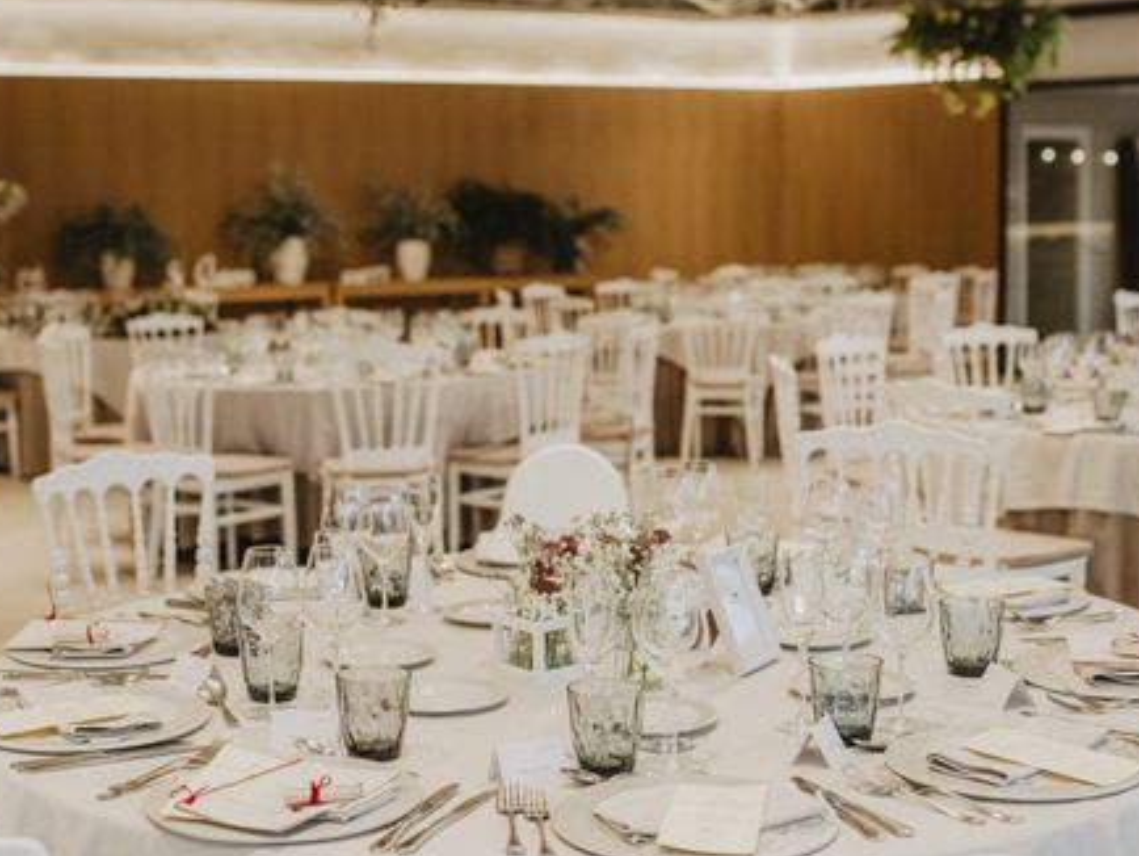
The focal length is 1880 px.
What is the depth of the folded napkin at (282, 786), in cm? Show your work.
Edge pixels: (156, 814), (409, 779)
Real size across the line of sight ≈ 34.7 cm
Apparent size = √((409 − 156)² + (814 − 779)²) = 255 px
Distance from the camera = focal length × real size / apparent size = 1880 × 34.7 / 255 = 255.8 cm
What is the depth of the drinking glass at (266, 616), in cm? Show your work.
Edge pixels: (266, 545), (275, 706)
Real size across the line of sight ≈ 25.9 cm
Apparent size = √((275 − 266)² + (706 − 545)²) = 161 px
Distance from the camera = focal length × real size / apparent size = 1880 × 25.9 / 161 = 302.4 cm
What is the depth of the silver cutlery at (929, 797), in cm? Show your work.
Edge pixels: (850, 774), (994, 816)
Real size across the line of sight ≈ 20.5 cm
Apparent size = √((994 − 850)² + (816 − 774)²) = 150 px
Distance from the camera = focal length × real size / apparent size = 1880 × 20.5 / 150 = 256.9 cm
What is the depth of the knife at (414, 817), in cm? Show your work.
Edge pixels: (374, 852), (458, 783)
Real size across the line of sight ≈ 14.5 cm
Apparent size = √((458 − 374)² + (852 − 783)²) = 109 px
Distance from the camera = focal length × real size / apparent size = 1880 × 14.5 / 109 = 250.1 cm
